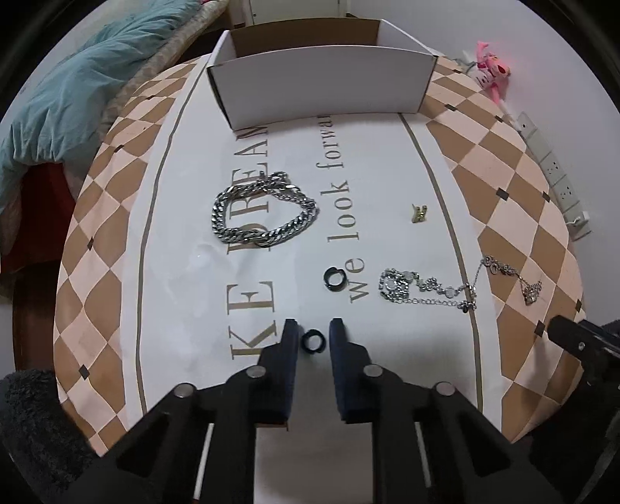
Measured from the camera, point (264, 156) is 17 cm away.
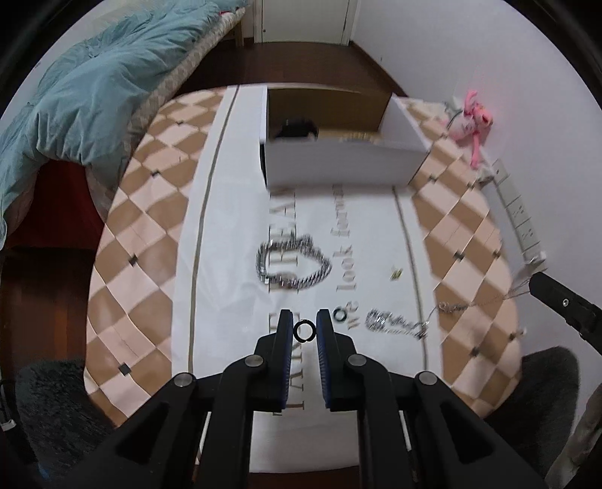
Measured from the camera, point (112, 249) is 21 cm away.
